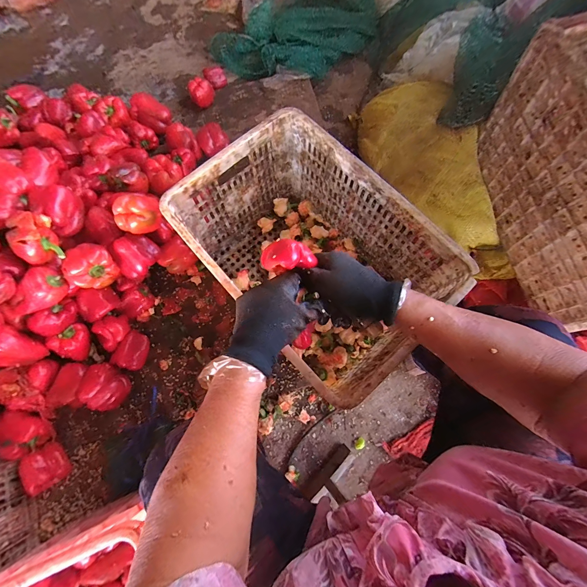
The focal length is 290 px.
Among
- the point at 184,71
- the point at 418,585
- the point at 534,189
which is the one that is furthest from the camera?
the point at 184,71

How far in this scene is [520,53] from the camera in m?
0.545

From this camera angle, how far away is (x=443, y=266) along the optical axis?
22.22 inches

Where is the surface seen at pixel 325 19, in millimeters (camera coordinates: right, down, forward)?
(106, -921, 962)

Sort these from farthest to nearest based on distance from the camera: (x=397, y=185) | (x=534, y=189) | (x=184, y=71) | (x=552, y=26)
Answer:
(x=184, y=71) > (x=397, y=185) > (x=534, y=189) > (x=552, y=26)

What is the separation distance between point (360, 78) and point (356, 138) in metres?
0.286

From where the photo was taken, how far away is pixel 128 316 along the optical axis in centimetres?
74.3

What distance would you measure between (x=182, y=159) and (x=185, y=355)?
560 millimetres

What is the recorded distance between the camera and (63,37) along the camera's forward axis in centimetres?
106.0

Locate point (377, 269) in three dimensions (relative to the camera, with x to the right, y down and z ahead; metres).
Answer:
(0.226, -0.065, 0.771)

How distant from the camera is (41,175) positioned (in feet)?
2.256

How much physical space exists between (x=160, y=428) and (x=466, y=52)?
1.180 meters

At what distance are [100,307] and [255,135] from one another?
1.729 feet

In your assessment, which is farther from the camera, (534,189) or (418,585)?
(534,189)

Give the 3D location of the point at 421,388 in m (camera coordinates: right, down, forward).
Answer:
(0.325, 0.242, 0.725)

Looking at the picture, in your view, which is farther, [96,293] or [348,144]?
[348,144]

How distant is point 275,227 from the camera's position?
861mm

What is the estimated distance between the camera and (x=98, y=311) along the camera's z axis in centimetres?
67.6

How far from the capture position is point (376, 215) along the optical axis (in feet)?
2.041

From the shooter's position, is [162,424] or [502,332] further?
[162,424]

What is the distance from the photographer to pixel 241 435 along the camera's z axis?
0.270m

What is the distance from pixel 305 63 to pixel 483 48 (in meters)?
0.536

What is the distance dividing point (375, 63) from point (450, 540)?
4.300ft
